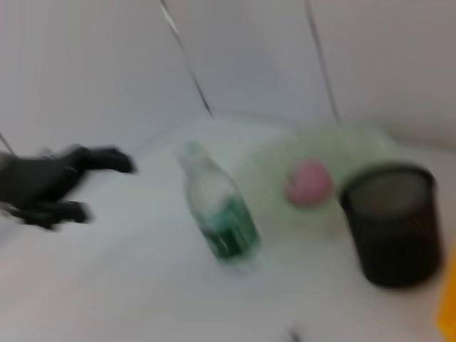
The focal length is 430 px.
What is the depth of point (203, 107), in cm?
98.1
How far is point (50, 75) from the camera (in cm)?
82.7
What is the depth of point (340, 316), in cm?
39.5
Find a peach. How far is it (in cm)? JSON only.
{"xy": [310, 182], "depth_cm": 54.3}
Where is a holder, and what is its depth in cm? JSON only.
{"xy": [395, 221], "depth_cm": 37.8}
